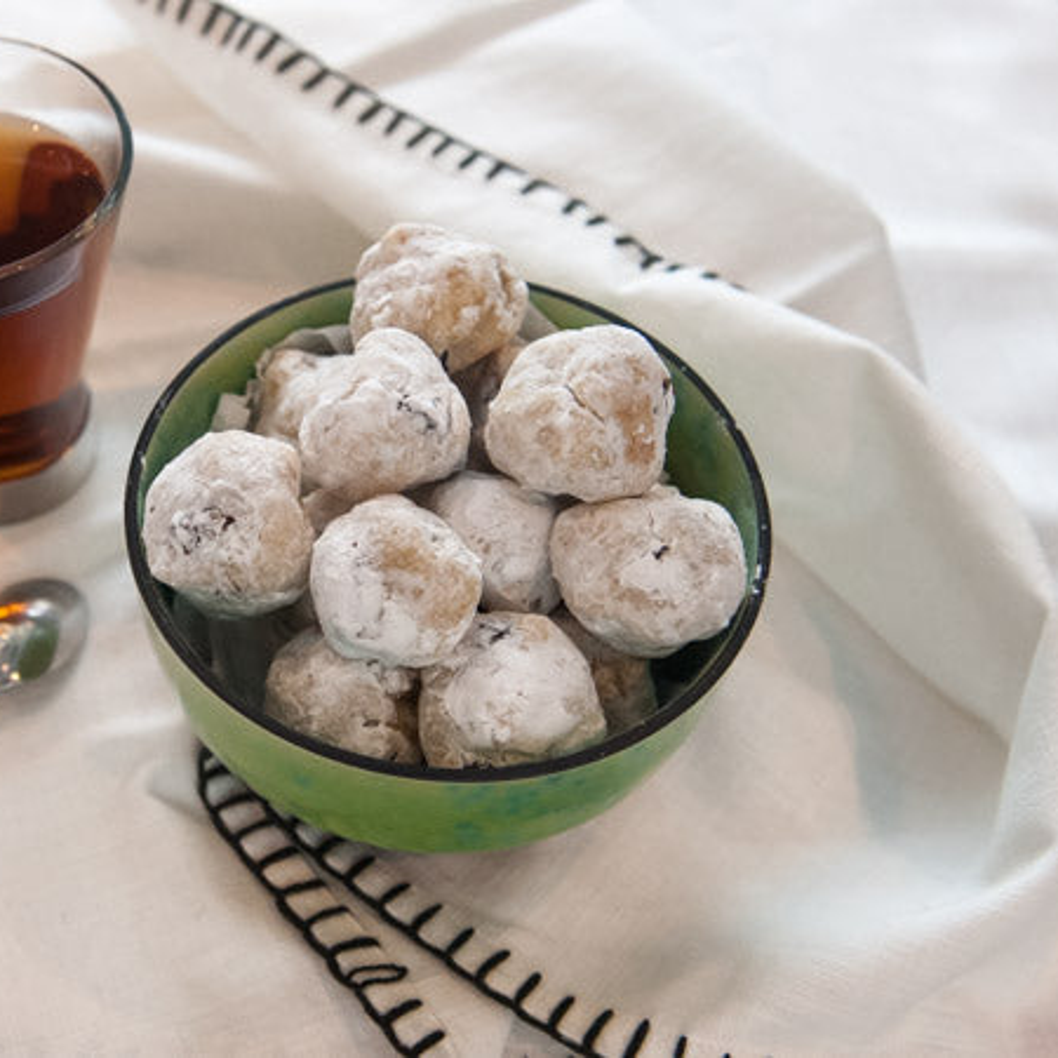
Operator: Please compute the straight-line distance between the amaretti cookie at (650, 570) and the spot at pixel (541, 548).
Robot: 31 millimetres.
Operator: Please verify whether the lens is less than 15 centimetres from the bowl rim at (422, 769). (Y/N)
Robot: N.
